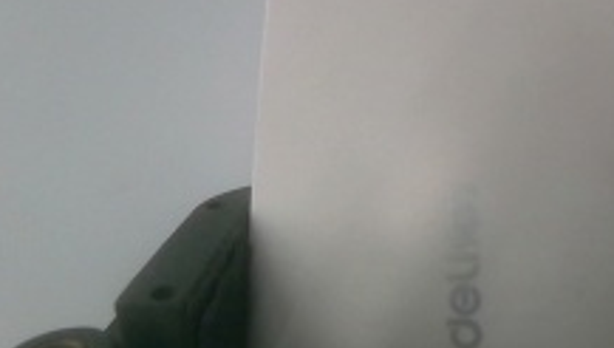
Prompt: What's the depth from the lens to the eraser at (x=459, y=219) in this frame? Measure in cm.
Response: 8.1

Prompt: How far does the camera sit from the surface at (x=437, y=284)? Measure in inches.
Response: 3.1

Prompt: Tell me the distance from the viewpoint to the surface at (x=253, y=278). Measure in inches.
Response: 3.3

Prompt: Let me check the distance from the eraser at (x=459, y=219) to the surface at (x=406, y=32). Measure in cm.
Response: 2.9

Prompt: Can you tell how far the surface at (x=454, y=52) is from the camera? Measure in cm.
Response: 8.8

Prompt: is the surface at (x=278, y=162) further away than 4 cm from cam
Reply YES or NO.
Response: YES

